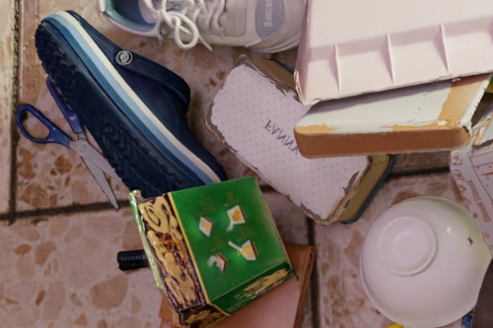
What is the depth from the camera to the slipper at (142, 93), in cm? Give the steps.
Opposite edges: (44, 18), (204, 185)
Actual size across the view ~ 22.6 cm
Apparent size = sqrt((204 - 44)**2 + (185 - 18)**2) = 231 px
Focal length ~ 900 px
Depth = focal length * actual size / apparent size = 900 * 22.6 / 231 = 88.1 cm
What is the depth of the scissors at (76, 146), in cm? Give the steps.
Opposite edges: (46, 77), (121, 182)
Actual size across the view ~ 13.5 cm
Apparent size = sqrt((121 - 46)**2 + (182 - 77)**2) = 129 px
Depth = focal length * actual size / apparent size = 900 * 13.5 / 129 = 94.2 cm
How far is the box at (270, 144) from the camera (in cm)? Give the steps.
Opposite edges: (222, 83), (369, 204)
Actual size across the view ~ 17.4 cm
Apparent size = sqrt((369 - 222)**2 + (204 - 83)**2) = 190 px
Depth = focal length * actual size / apparent size = 900 * 17.4 / 190 = 82.4 cm
